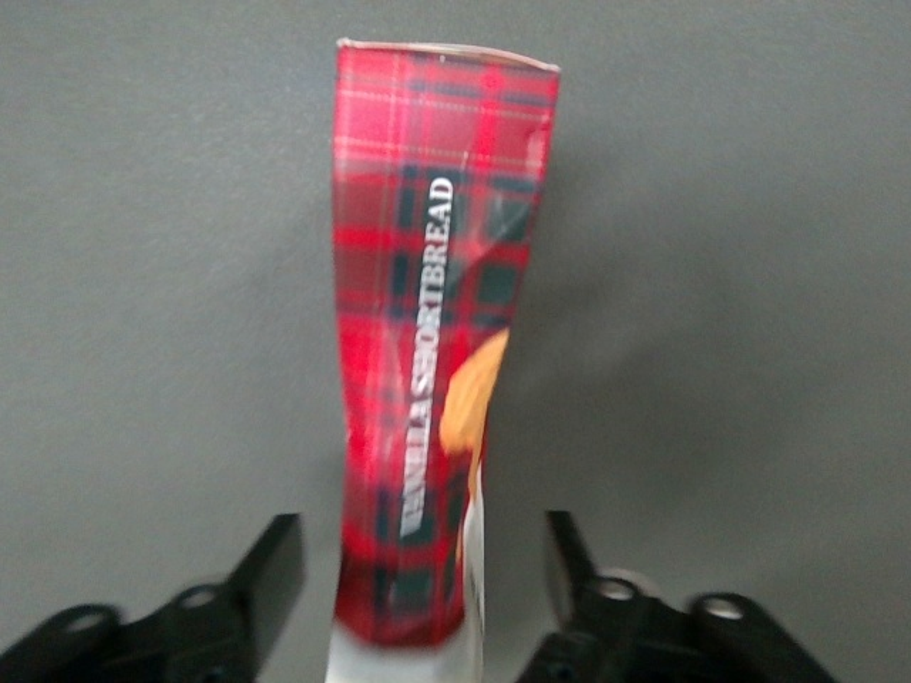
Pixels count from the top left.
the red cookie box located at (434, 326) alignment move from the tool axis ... Right by 0.7 centimetres / up by 6.5 centimetres.
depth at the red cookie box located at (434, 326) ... 10.6 centimetres.
